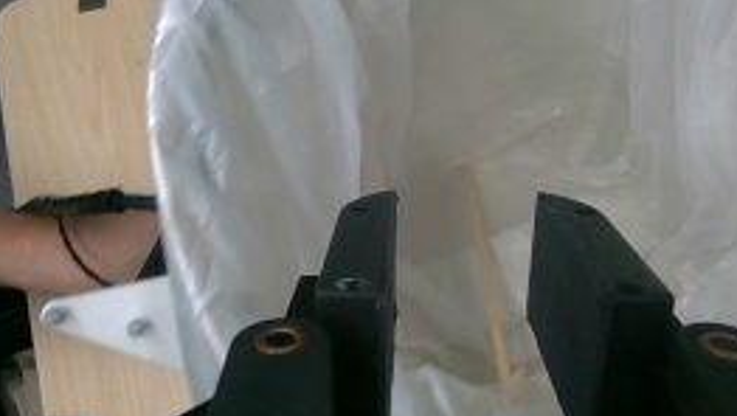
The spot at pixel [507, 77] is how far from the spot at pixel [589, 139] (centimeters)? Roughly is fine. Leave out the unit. 7
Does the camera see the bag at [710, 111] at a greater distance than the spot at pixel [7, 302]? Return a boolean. False
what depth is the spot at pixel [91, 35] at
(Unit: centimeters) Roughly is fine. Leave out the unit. 48
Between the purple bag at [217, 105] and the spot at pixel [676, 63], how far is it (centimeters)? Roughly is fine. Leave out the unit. Purple bag not found.
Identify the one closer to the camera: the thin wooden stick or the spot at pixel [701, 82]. spot at pixel [701, 82]
